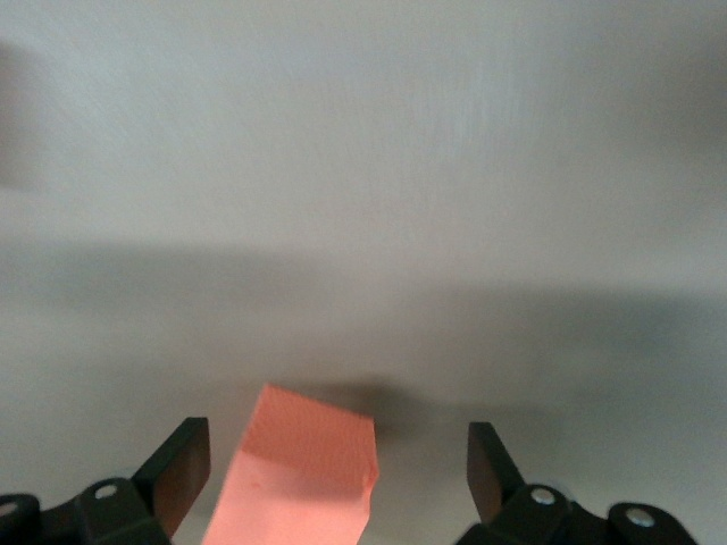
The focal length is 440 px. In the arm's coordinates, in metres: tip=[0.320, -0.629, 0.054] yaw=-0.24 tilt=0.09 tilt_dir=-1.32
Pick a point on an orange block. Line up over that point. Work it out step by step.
Orange block: pixel (303, 468)
Going straight down, the gripper lands at: (340, 406)
Offset right in the picture ≈ -0.013 m
Offset up in the picture ≈ -0.003 m
Picture right, in the arm's axes = (cos(yaw), sin(yaw)) = (cos(-0.24), sin(-0.24)) = (0.971, -0.238)
Picture up, in the arm's axes = (-sin(yaw), cos(yaw)) = (0.238, 0.971)
Move = offset right × picture right + offset up × picture up = -0.013 × (0.971, -0.238) + (-0.003) × (0.238, 0.971) = (-0.013, 0.000) m
Goal = tip + move = (0.320, -0.629) + (-0.013, 0.000) = (0.307, -0.629) m
Length of the move = √((-0.013)² + 0.000²) = 0.013 m
Lined up already (within 0.02 m)? 0.013 < 0.02, so yes
